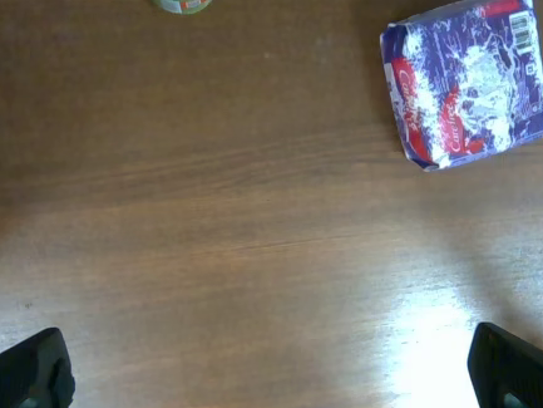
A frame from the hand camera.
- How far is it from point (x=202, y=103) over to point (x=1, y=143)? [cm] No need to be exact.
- 18 cm
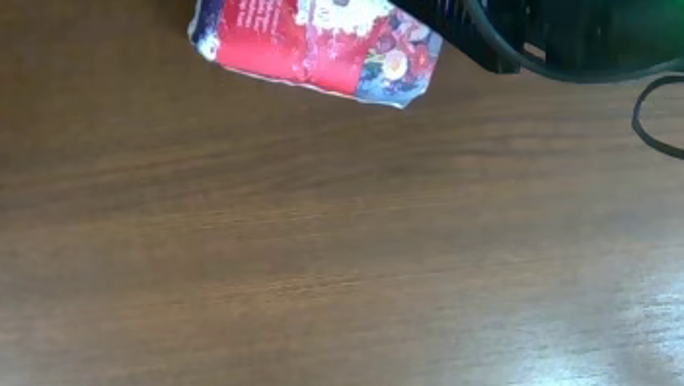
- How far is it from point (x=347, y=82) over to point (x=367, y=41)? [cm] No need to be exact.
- 2 cm
